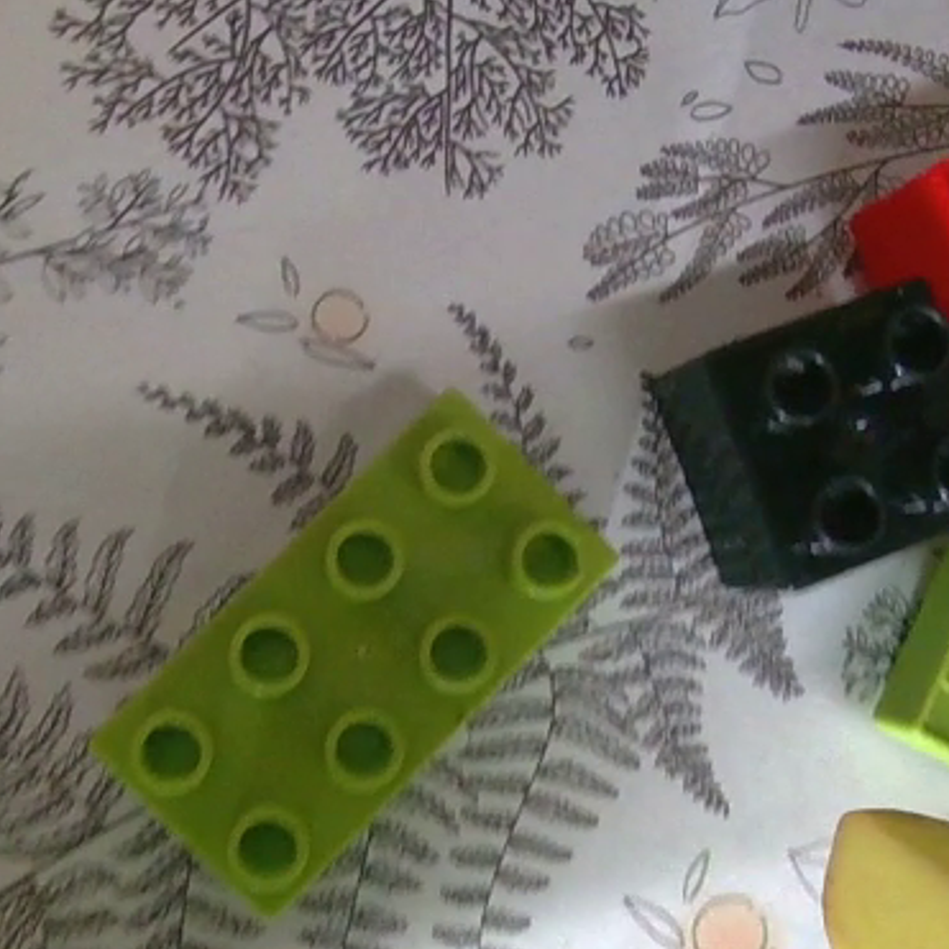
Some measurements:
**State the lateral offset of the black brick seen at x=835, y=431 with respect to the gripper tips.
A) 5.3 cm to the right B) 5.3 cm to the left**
A

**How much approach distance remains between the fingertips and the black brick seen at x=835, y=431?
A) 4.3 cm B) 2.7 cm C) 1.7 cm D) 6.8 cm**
A

